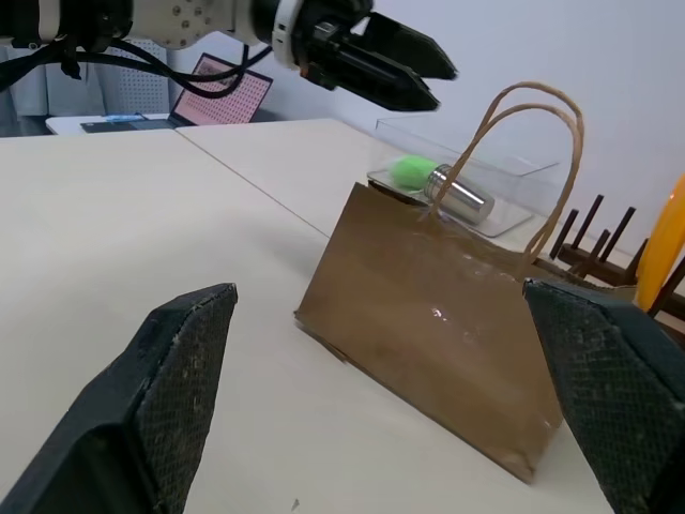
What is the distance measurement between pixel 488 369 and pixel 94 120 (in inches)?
43.65

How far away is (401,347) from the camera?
0.948ft

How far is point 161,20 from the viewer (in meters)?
0.259

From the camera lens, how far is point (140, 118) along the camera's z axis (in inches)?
43.10

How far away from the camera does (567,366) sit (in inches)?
3.28

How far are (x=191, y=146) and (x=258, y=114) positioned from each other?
0.407m

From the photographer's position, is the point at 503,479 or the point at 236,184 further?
the point at 236,184

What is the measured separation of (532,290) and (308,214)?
1.402 feet

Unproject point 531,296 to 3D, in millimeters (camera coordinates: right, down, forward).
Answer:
(45, 9, 99)

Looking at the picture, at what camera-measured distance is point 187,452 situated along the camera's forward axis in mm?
73

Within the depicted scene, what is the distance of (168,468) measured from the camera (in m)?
0.066

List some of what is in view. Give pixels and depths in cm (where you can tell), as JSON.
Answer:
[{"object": "bag", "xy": [440, 321], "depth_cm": 27.4}, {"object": "clear plastic box", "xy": [473, 178]}]

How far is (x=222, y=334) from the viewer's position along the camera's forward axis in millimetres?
94

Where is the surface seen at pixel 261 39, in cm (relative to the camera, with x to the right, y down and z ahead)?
(-5.3, -14.9, 28.8)

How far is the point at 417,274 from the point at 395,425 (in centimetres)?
10.6

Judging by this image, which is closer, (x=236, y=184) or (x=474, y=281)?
(x=474, y=281)

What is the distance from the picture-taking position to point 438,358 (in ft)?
0.910

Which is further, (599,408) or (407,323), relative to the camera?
(407,323)
